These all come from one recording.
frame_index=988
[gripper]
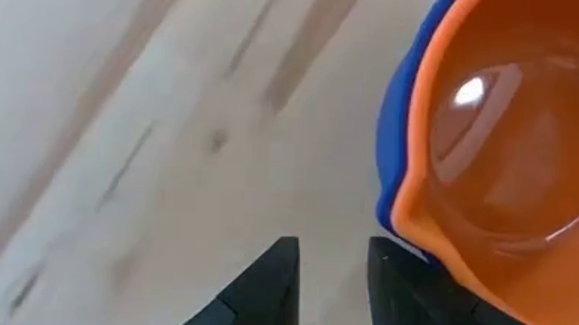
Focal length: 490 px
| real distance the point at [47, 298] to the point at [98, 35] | 80 millimeters |
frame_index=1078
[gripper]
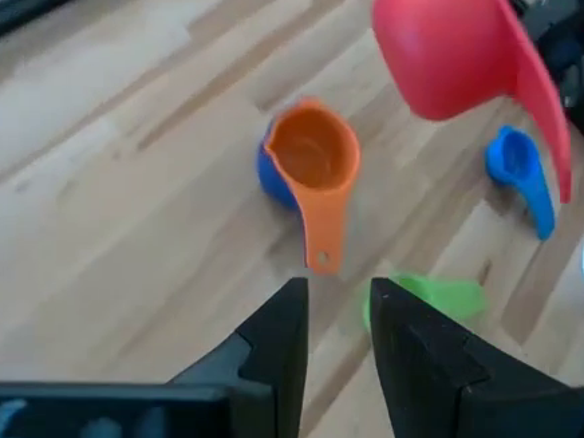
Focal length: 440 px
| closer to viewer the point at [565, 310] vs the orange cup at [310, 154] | the orange cup at [310, 154] |
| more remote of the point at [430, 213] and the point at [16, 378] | the point at [430, 213] |
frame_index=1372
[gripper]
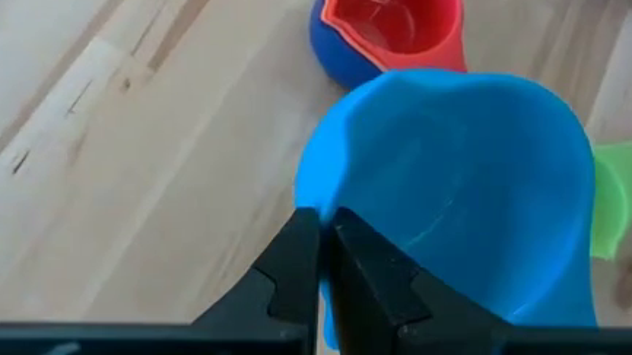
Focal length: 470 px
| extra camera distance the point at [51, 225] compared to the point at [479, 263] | 114 millimeters |
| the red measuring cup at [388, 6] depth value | 304 millimeters |
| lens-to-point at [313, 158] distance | 121 millimeters |
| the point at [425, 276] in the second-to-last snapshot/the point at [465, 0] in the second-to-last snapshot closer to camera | the point at [465, 0] in the second-to-last snapshot |
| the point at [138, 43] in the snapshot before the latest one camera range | 399 millimeters |
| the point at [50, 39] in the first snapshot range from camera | 145 millimeters |
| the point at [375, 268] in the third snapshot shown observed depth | 77 millimeters |
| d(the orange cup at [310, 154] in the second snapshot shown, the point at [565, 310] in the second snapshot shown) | 346 millimeters |
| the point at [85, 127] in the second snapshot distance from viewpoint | 364 millimeters |
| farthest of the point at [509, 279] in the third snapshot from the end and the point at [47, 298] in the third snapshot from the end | the point at [47, 298] in the third snapshot from the end |
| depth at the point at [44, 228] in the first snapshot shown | 145 millimeters |
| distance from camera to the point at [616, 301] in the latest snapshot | 325 millimeters |
